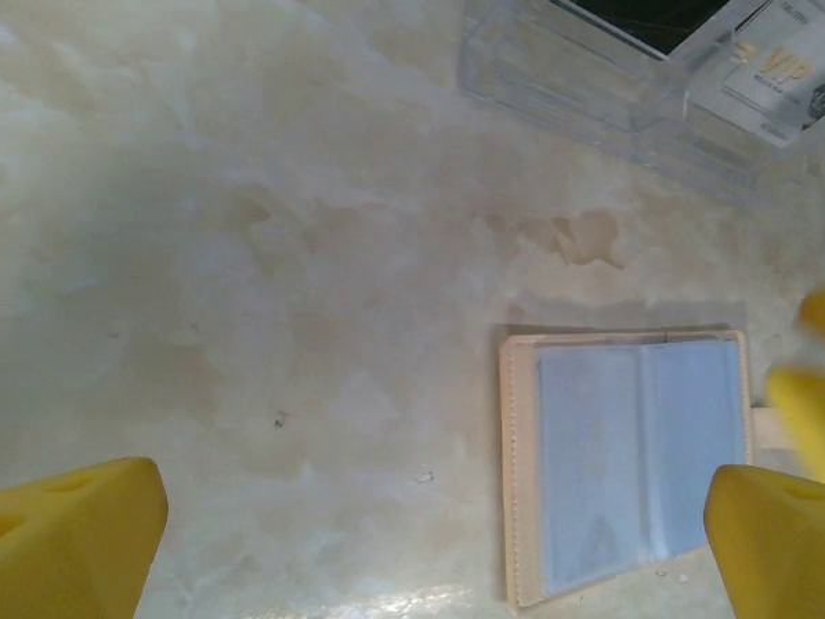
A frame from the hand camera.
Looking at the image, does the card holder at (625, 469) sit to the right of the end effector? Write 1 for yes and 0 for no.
1
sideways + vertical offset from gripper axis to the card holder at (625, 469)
right: 3.3 inches; down: 4.0 inches
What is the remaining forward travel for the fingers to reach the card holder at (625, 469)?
4.4 inches
